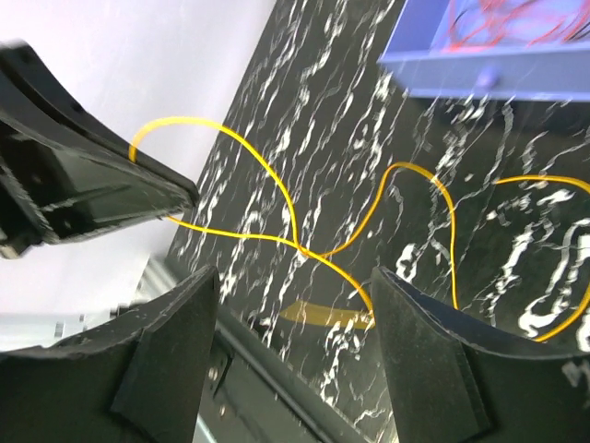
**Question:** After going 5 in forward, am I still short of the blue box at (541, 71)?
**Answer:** yes

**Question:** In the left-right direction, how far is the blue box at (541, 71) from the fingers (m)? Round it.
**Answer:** 0.21 m to the right, approximately.

